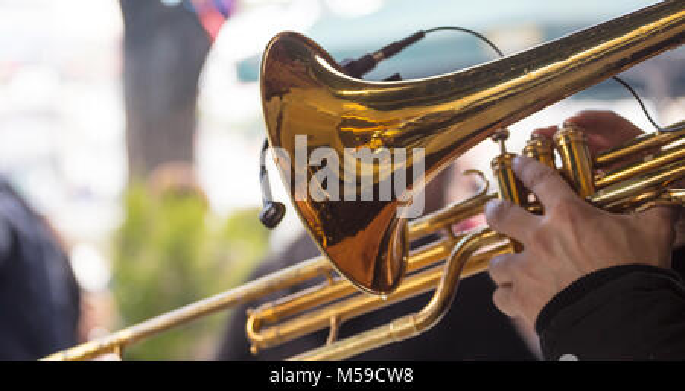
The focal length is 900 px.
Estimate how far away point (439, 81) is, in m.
0.544
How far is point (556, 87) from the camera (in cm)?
52.6
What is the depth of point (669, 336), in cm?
49.1
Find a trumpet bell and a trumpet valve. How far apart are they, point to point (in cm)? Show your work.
Trumpet bell: at (331, 127), depth ≈ 54.4 cm
Trumpet valve: at (576, 158), depth ≈ 57.0 cm
Offset in the image plane ≈ 15.6 cm
Depth offset = 57.0 − 54.4 = 2.6 cm
Distance = √(offset in the image plane² + depth offset²) = √(15.6² + 2.6²) = 15.8 cm
